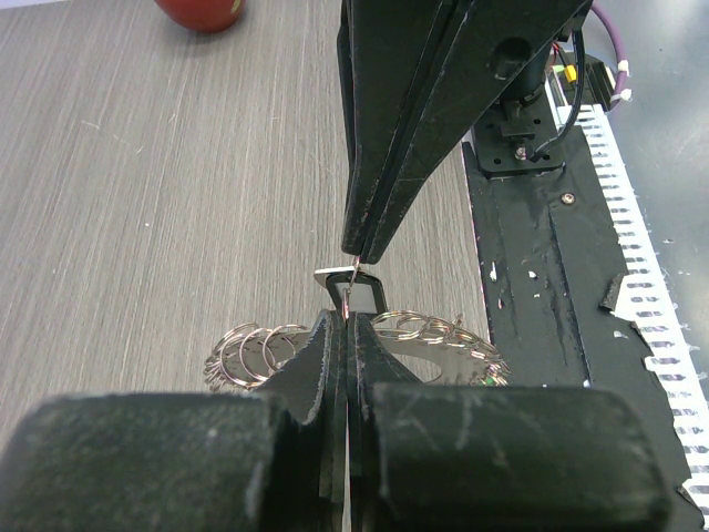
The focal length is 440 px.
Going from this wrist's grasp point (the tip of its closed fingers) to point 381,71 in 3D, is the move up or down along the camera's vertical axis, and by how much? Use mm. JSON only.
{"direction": "up", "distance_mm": 63}

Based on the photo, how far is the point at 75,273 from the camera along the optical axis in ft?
1.257

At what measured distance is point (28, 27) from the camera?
56.6 cm

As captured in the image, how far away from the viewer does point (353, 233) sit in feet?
0.452

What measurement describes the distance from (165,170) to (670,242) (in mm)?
440

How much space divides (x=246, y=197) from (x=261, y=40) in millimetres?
218

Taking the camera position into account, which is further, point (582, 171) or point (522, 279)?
point (582, 171)

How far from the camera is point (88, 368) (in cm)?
34.0

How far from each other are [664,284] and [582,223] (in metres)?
0.071

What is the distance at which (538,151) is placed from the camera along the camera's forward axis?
1.157ft

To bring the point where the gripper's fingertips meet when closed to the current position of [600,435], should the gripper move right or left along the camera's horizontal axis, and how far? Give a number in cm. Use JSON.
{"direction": "right", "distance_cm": 2.2}

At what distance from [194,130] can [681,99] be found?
1.496 ft

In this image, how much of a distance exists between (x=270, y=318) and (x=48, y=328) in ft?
0.637

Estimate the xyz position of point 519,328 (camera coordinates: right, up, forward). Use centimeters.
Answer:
(11.7, -4.3, 30.9)

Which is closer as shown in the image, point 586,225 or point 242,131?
point 586,225

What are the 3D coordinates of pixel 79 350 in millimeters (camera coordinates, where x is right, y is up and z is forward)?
(-224, -67, 349)

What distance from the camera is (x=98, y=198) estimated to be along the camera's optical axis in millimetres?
418

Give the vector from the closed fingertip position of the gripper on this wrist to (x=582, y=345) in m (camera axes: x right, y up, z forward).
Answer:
(0.159, -0.035, 0.148)

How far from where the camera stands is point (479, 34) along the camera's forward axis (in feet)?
0.293

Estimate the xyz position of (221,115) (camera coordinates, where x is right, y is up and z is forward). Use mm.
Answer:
(-139, 157, 447)

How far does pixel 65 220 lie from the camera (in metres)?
0.412

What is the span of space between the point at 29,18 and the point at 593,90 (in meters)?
0.698

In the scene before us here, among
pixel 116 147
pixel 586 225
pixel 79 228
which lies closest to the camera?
pixel 586 225

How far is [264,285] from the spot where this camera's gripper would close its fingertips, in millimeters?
215

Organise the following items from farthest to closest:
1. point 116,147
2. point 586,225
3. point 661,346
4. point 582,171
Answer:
point 116,147 > point 582,171 > point 586,225 > point 661,346

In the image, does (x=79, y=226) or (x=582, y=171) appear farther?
(x=79, y=226)

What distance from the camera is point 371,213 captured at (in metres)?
0.132
